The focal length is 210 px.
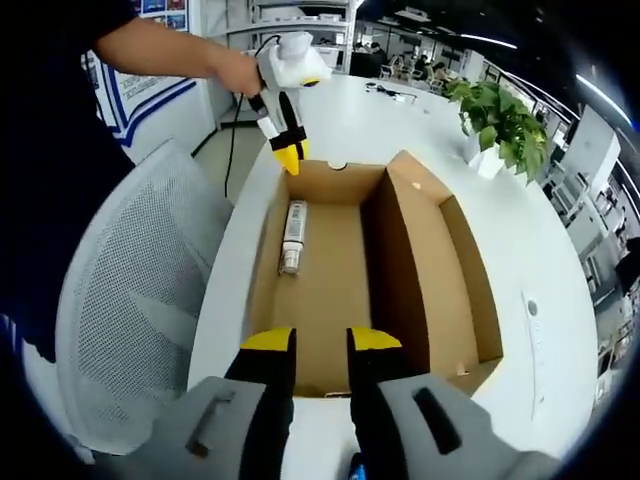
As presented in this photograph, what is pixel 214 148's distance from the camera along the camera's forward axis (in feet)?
6.154

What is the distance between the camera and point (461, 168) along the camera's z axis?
1.647ft

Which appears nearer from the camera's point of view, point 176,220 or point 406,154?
point 176,220

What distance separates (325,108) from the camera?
26.87 inches

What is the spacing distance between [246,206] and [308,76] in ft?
0.792

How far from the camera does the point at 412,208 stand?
0.270 m

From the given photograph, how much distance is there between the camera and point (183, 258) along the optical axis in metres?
0.266

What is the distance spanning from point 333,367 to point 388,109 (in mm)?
918

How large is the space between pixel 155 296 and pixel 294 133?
1.002 feet

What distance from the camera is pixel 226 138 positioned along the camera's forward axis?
2.004 metres

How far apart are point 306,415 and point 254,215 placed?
0.310 meters

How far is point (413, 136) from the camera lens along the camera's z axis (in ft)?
1.939

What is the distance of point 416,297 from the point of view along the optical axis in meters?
0.187

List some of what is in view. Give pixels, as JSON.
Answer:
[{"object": "cardboard shoe box", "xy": [255, 290]}, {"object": "round white table", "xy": [560, 250]}, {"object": "potted plant", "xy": [498, 122]}, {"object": "grey mesh chair", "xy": [125, 330]}]

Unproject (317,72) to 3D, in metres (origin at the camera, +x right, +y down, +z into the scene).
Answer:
(-0.004, -0.205, 0.204)

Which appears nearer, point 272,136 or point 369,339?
point 369,339

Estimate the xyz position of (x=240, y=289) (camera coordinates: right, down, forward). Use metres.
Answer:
(-0.109, 0.072, 0.266)

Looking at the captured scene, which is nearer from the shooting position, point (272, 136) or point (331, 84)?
point (272, 136)
